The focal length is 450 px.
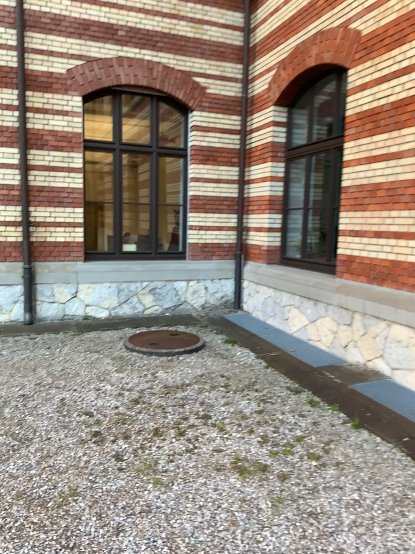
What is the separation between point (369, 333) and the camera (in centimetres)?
481

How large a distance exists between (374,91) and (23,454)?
4511 millimetres

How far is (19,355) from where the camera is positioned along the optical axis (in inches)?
195

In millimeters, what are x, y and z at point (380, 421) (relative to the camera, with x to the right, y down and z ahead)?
(1344, 1167, 3514)

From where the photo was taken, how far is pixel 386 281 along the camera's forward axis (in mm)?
4586

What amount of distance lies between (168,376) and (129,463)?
61.4 inches

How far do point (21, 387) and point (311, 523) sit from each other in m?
2.79

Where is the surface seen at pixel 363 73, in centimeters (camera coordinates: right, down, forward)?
(163, -206, 474)

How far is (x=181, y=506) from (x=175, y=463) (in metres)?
0.43

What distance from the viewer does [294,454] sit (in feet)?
9.97

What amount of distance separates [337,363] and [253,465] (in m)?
2.16

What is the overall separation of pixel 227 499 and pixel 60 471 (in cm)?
102

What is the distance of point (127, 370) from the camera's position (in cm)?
455

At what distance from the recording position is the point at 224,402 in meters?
3.84

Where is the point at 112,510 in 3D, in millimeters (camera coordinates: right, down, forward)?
(-500, 1270, 2410)

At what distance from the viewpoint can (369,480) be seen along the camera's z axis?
277 cm

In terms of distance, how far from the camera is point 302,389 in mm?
4188

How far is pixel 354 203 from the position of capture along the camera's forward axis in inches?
195
